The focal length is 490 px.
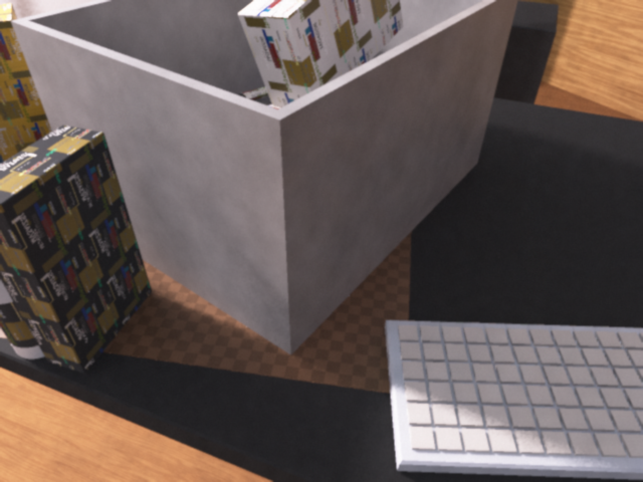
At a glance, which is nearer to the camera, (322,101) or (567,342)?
(322,101)

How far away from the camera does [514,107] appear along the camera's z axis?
0.805 metres

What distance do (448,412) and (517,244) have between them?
24.7 centimetres

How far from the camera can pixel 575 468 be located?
338mm

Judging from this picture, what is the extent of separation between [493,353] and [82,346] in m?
0.336

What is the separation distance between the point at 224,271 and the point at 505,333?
249 mm

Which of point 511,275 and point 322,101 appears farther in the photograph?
point 511,275

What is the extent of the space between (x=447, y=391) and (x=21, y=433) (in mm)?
1236

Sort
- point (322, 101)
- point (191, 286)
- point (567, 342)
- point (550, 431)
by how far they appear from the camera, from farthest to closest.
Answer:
point (191, 286) → point (567, 342) → point (550, 431) → point (322, 101)

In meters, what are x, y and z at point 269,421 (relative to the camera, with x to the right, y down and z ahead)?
(-0.040, 0.138, 0.377)

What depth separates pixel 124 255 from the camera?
423 mm

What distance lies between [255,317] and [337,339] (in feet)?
0.246

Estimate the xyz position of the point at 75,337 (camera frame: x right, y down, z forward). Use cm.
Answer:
(-19.3, 7.6, 38.6)

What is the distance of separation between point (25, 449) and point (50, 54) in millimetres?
1127

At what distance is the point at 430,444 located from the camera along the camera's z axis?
346mm

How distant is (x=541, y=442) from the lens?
0.351 meters

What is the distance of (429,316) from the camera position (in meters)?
0.459

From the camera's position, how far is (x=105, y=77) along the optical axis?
14.65 inches

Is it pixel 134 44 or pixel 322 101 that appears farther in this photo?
pixel 134 44

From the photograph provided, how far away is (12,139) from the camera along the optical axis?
559mm

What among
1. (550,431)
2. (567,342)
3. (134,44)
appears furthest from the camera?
(134,44)

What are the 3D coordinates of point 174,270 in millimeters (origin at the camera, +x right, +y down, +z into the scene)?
(-144, 29, 480)

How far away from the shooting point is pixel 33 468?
3.761 ft
